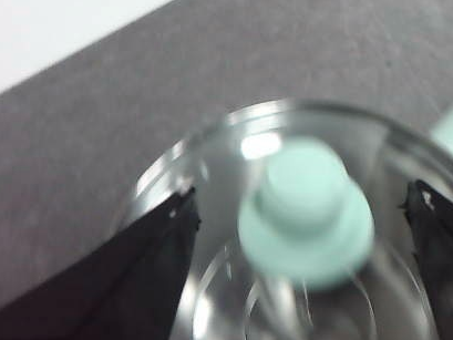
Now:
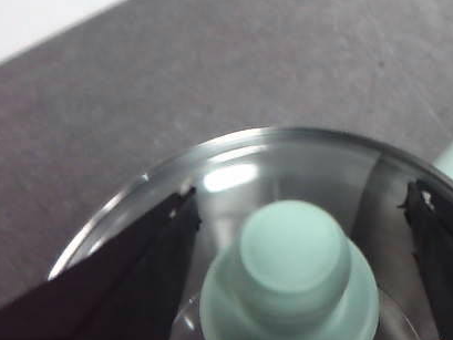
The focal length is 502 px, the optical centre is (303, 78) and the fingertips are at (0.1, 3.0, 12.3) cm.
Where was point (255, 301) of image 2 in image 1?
[279, 215]
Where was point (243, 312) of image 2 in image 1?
[269, 226]
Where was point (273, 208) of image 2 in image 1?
[291, 149]
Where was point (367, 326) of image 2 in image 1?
[361, 240]
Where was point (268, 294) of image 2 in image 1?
[289, 208]
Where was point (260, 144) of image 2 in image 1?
[280, 119]
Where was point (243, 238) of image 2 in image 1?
[270, 169]
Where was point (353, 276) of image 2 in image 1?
[352, 204]
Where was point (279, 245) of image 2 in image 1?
[297, 173]
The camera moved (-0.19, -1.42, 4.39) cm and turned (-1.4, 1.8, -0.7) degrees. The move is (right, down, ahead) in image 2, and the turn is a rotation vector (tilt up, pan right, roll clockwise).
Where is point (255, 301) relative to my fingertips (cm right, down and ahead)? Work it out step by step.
In image 1: (279, 215)
Lens distortion: small
Without the rotation = (279, 215) rotated by (1.4, -1.8, 0.7) degrees = (262, 202)
Disparity in y = 202 − 301 = -99 px
Pixels from centre = 202 − 78 = 124 px
Depth = (focal length × move down − pixels from centre × move ahead) / disparity = (502 × (-1.42) − 124 × 4.39) / (-99) = (-712.84 − 544.36) / (-99) = -1257.2 / (-99) = 12.7 cm
Right of the camera = (x − centre x) × depth / focal length = (255 − 303) × 12.7 / 502 = -1.2 cm
Down from the camera = (y − centre y) × depth / focal length = (301 − 78) × 12.7 / 502 = 5.6 cm
Offset = (right, down, depth) − fingertips = (-1.2, 5.6, 12.7) − (0.1, 3.0, 12.3) = (-1.3, 2.6, 0.4) cm
Between the fingers? no
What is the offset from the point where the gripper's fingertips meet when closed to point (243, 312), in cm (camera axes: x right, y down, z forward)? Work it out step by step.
In image 1: (269, 226)
Lens distortion: small
Without the rotation = (269, 226) rotated by (1.4, -1.8, 0.7) degrees = (252, 213)
Disparity in y = 213 − 312 = -99 px
Pixels from centre = 213 − 78 = 135 px
Depth = (focal length × move down − pixels from centre × move ahead) / disparity = (502 × (-1.42) − 135 × 4.39) / (-99) = (-712.84 − 592.65) / (-99) = -1305.49 / (-99) = 13.2 cm
Right of the camera = (x − centre x) × depth / focal length = (243 − 303) × 13.2 / 502 = -1.6 cm
Down from the camera = (y − centre y) × depth / focal length = (312 − 78) × 13.2 / 502 = 6.2 cm
Offset = (right, down, depth) − fingertips = (-1.6, 6.2, 13.2) − (0.1, 3.0, 12.3) = (-1.7, 3.2, 0.9) cm
Between the fingers? no
